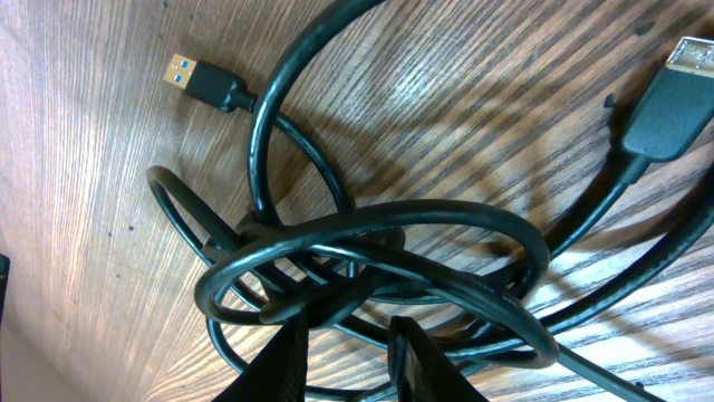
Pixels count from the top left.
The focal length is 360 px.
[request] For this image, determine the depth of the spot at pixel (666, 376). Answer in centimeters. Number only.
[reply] 11.9
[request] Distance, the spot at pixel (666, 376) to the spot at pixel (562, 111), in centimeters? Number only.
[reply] 9.7
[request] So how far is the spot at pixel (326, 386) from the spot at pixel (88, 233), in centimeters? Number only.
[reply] 21.5
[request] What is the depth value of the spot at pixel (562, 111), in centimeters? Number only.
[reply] 9.7
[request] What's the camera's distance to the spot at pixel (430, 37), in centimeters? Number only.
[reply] 10.4
